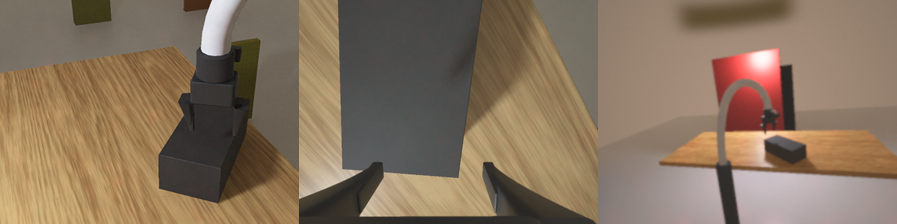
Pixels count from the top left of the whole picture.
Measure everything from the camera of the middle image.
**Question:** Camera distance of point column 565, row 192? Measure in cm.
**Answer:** 27.5 cm.

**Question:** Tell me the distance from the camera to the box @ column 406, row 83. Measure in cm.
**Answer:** 14.9 cm.

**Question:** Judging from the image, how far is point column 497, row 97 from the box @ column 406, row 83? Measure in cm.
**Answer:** 13.7 cm.

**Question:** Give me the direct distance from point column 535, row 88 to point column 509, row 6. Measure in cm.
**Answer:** 11.1 cm.

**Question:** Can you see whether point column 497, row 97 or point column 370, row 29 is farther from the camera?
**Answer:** Point column 497, row 97.

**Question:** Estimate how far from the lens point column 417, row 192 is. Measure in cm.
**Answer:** 26.5 cm.

